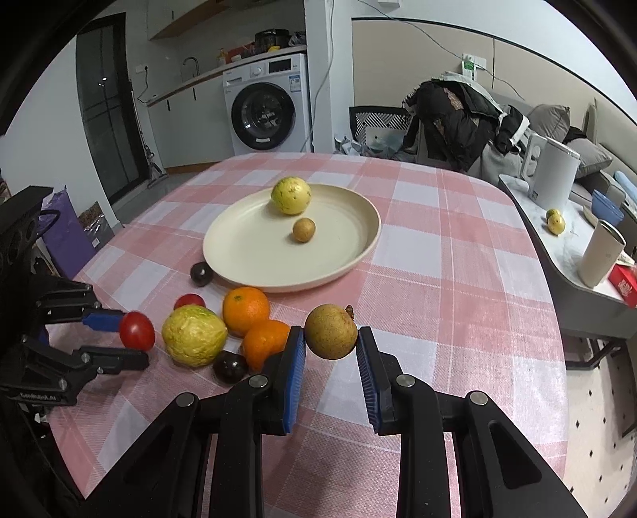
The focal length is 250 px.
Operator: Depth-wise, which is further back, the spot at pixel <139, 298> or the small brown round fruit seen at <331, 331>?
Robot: spot at pixel <139, 298>
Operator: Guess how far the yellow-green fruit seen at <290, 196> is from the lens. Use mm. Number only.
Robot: 278
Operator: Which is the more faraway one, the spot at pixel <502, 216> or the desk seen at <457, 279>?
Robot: spot at pixel <502, 216>
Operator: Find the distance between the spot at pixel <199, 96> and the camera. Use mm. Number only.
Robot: 1540
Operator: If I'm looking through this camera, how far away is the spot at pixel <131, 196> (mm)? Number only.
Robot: 1897
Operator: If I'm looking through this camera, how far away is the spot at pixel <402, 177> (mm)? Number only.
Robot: 390
